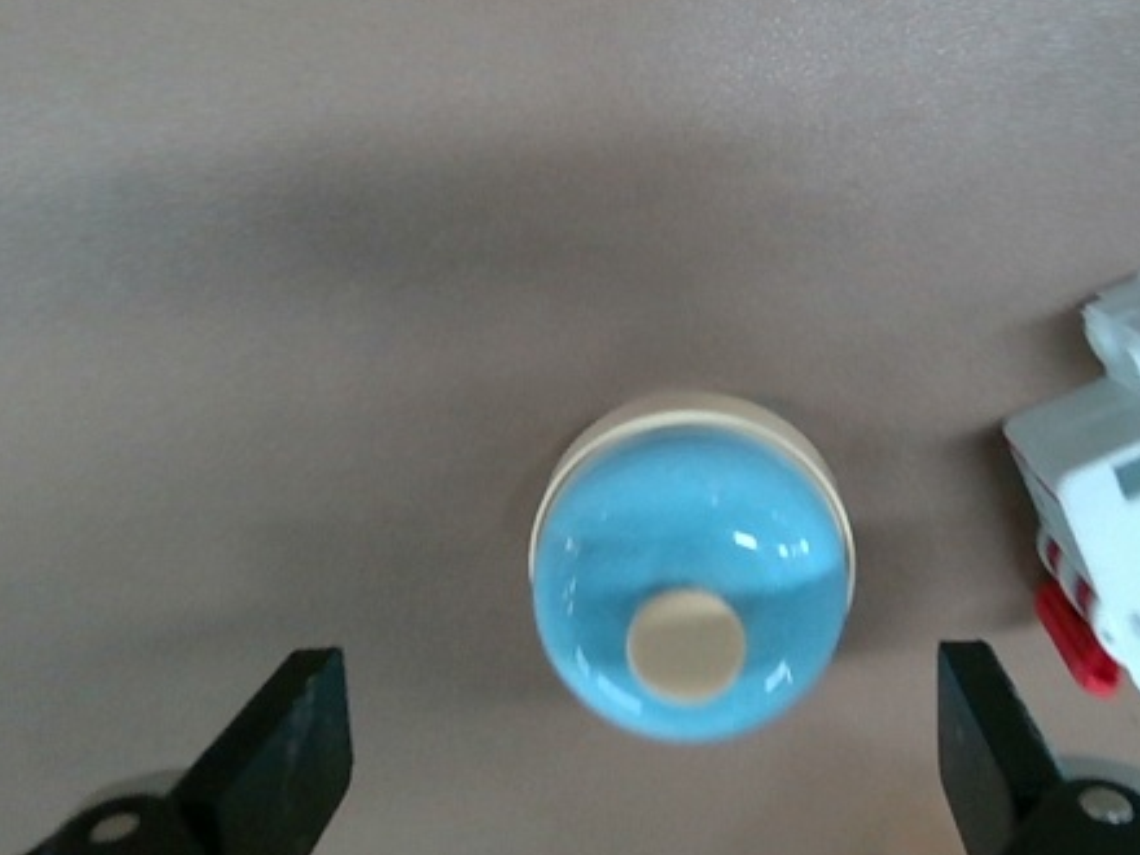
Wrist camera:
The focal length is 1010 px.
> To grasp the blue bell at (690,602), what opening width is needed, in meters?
Probably around 0.06 m.
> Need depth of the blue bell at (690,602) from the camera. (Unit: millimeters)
I'd say 167 mm.
